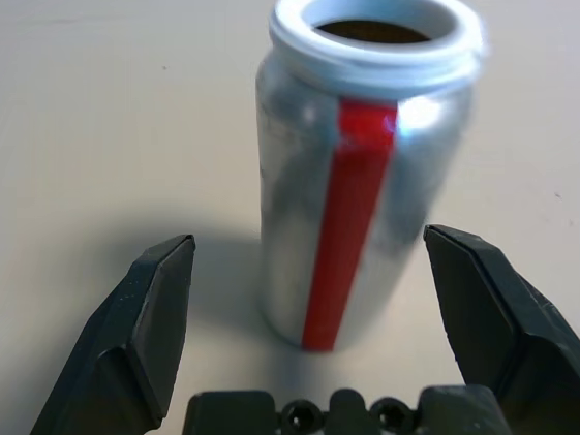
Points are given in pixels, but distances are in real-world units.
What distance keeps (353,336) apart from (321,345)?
0.040 ft

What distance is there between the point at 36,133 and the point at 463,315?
22.5 cm

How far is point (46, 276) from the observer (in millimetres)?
156

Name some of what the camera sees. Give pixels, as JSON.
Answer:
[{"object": "upright bottle", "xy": [358, 165]}]

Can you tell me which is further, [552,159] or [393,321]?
[552,159]

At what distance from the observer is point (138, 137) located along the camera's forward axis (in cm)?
22.3

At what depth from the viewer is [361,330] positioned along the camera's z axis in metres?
0.146

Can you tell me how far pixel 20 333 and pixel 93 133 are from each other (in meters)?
0.120

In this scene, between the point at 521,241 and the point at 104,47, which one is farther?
the point at 104,47

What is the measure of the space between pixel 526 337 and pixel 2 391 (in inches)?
5.96

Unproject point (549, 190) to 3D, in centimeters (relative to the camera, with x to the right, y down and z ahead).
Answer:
(13.9, -1.4, 22.1)

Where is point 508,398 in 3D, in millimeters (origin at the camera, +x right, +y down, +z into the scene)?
(45, 38, 84)

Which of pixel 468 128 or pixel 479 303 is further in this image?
pixel 468 128

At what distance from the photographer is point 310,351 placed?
14.6 cm

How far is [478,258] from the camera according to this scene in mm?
101

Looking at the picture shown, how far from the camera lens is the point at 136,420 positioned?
83 mm

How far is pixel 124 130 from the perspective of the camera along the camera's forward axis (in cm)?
22.6

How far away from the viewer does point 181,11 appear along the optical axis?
0.350 m
